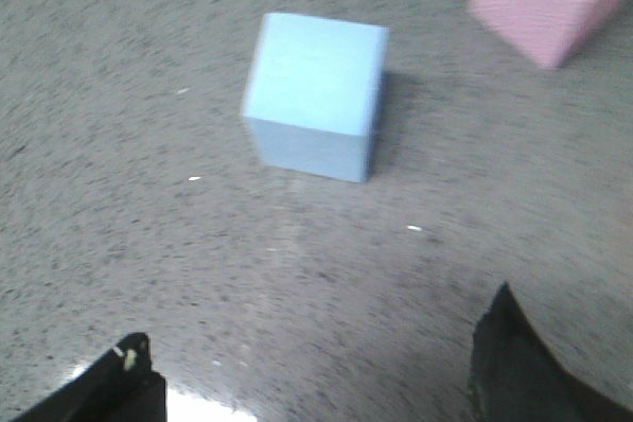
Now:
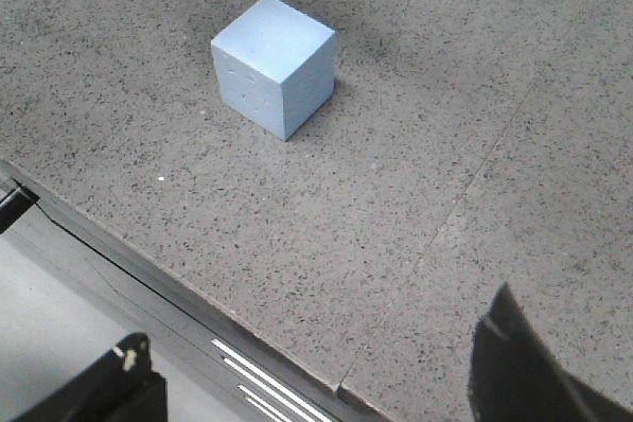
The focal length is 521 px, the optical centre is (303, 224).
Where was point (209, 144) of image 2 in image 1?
out of view
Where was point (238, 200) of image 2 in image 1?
[32, 299]
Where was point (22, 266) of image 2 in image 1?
out of view
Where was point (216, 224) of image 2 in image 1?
[15, 339]
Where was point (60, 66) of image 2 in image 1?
out of view
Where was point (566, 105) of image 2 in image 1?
hidden
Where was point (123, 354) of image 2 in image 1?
on the gripper
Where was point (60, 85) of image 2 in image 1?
out of view
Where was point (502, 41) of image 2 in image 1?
out of view
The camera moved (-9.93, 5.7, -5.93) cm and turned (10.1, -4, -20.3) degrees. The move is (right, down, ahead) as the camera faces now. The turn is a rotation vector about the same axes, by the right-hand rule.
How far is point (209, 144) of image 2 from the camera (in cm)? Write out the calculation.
Match in image 1: out of view, so can't triangulate
Depth by eye: about 37.4 cm
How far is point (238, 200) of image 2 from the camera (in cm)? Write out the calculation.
Match in image 1: (32, 299)
Lens distortion: small
Corrected for the turn = (32, 299) rotated by (-10.1, 4, 20.3) degrees = (45, 296)
Shift in x = 45 - 238 = -193 px
Pixels from centre = 45 - 303 = -258 px
Depth = (focal length * move right - pixels from centre * move ahead) / shift = (521 * (-9.93) - (-258) * (-5.93)) / (-193) = (-5173.53 - 1529.94) / (-193) = -6703.47 / (-193) = 34.7 cm
